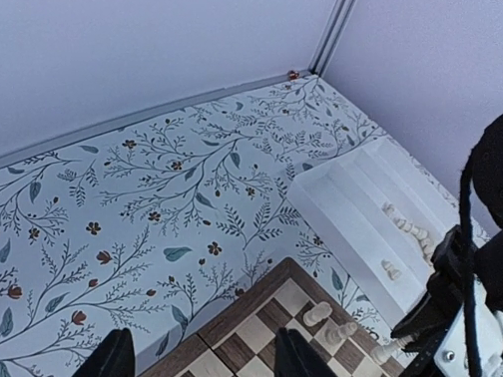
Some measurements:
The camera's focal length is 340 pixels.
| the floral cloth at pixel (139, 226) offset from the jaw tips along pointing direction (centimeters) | 26 |
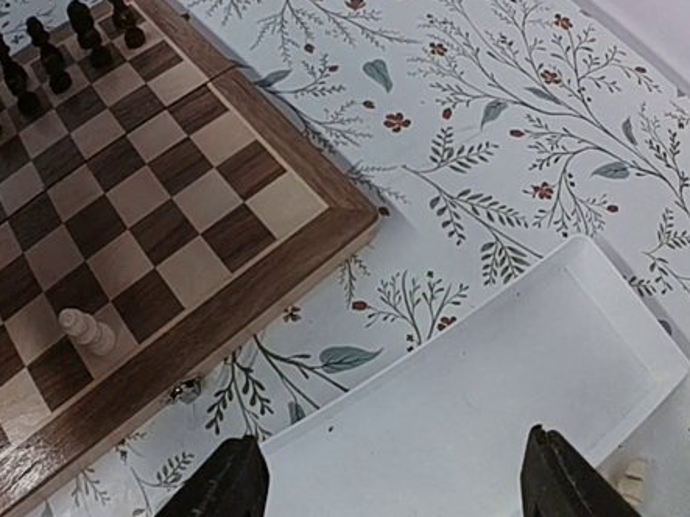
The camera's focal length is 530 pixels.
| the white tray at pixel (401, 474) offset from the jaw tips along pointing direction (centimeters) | 9 |
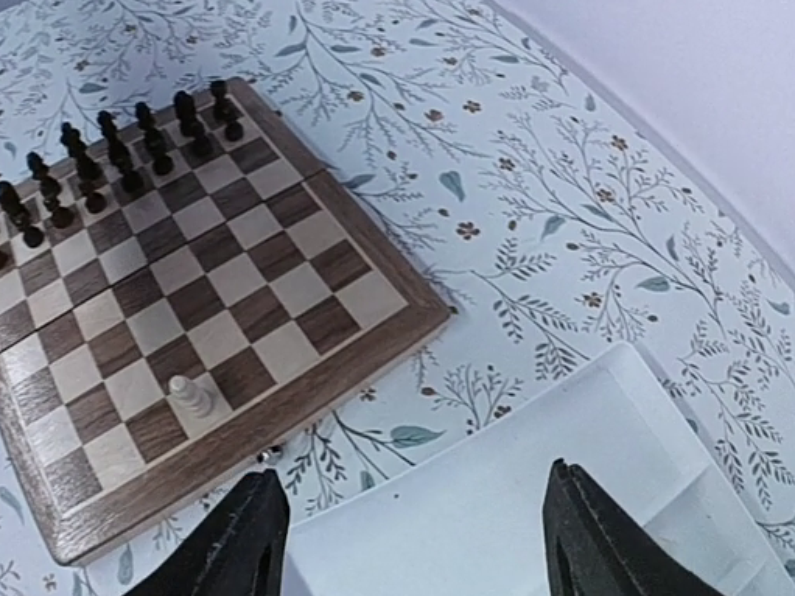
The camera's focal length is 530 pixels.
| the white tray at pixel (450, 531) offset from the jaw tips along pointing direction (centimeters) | 11 |
